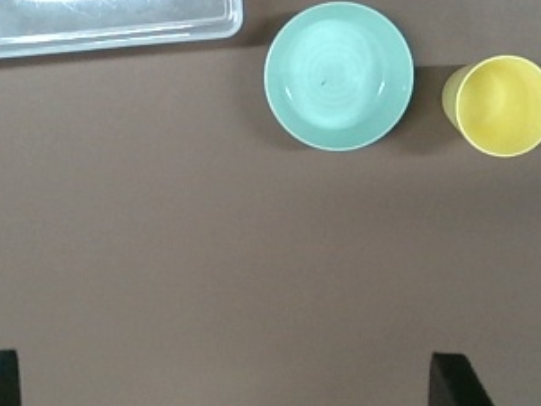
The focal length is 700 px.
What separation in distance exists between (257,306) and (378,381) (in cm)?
13.3

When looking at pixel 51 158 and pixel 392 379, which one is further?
pixel 392 379

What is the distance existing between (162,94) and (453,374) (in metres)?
0.49

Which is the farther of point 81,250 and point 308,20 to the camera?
point 81,250

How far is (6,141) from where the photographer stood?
60.3 centimetres

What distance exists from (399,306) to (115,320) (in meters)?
0.26

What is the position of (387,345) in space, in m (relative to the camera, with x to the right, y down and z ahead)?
(0.106, 0.129, 0.651)

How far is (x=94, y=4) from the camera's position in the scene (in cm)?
57.8

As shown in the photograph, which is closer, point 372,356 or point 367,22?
point 367,22

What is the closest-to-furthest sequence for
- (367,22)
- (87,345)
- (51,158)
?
(367,22)
(51,158)
(87,345)

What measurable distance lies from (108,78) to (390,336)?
34.2 centimetres

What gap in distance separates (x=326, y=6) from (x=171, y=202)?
21.7 centimetres

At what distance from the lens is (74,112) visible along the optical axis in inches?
23.55

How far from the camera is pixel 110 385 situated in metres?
0.66

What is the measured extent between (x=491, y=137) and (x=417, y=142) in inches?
2.63

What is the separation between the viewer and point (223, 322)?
644 mm

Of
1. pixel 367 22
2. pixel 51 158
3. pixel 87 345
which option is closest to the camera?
pixel 367 22

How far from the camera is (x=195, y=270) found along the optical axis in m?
0.63

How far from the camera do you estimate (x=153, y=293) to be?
2.090 feet

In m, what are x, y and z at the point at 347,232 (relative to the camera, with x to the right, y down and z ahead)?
(0.069, 0.025, 0.626)

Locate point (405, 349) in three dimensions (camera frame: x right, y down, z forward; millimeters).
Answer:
(123, 132, 652)

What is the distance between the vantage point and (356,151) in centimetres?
61.0

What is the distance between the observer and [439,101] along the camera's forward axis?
60.2 cm
